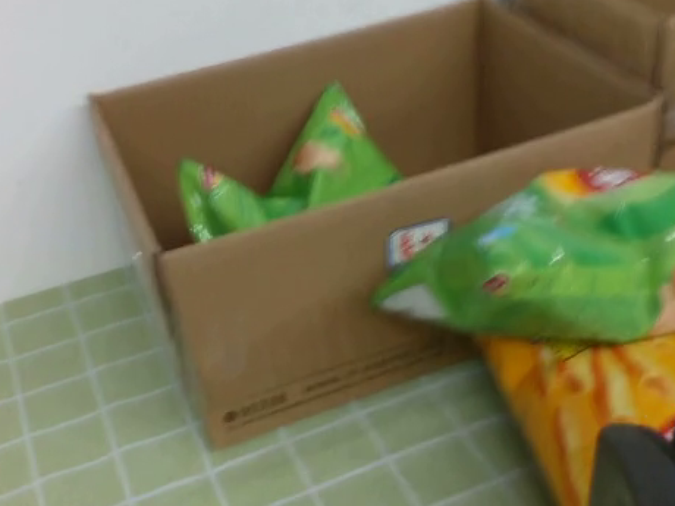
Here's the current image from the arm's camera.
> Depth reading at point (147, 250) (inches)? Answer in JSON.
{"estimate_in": 18.3}
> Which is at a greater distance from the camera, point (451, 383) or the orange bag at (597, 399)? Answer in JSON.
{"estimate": "point (451, 383)"}
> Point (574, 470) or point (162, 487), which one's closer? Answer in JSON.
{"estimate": "point (574, 470)"}
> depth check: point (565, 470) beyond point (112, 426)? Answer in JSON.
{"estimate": false}
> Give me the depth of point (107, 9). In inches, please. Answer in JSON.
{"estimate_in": 23.5}
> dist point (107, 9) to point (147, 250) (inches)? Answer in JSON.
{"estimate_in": 8.5}
